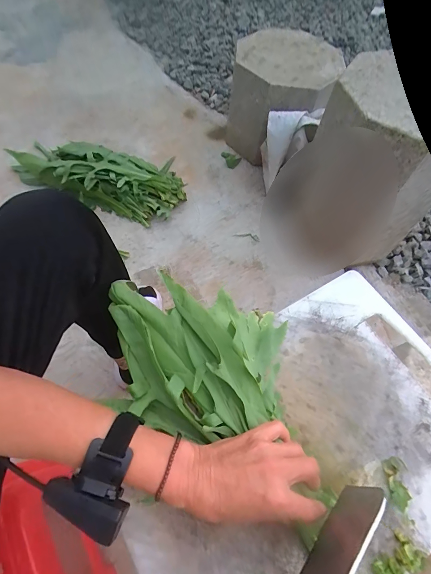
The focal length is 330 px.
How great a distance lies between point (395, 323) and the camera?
0.422 metres

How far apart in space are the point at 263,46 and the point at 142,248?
2.025ft

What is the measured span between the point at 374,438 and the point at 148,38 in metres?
1.568

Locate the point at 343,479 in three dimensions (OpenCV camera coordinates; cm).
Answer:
(13.1, 19.7, 33.4)

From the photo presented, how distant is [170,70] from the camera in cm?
116.4

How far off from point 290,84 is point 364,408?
76.3 centimetres

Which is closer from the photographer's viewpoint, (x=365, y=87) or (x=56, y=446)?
(x=56, y=446)

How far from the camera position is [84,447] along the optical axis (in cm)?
26.3

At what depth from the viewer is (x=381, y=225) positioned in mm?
675

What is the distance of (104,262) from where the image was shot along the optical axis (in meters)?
0.379

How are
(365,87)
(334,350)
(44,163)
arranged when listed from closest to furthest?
1. (334,350)
2. (365,87)
3. (44,163)

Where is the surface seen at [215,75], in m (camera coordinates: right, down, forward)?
(0.001, -0.779, 1.201)

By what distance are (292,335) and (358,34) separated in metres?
1.533

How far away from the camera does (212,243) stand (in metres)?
0.846

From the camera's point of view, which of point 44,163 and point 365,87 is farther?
point 44,163

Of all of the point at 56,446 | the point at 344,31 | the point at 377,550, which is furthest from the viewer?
the point at 344,31

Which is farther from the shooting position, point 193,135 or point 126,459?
point 193,135

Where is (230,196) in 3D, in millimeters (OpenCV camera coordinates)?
(44, -255, 920)

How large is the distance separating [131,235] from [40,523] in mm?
610

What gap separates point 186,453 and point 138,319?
0.498ft

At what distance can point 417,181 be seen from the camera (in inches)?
22.72

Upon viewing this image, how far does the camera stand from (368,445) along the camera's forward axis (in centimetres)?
35.0

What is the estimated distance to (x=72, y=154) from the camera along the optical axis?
0.856 m
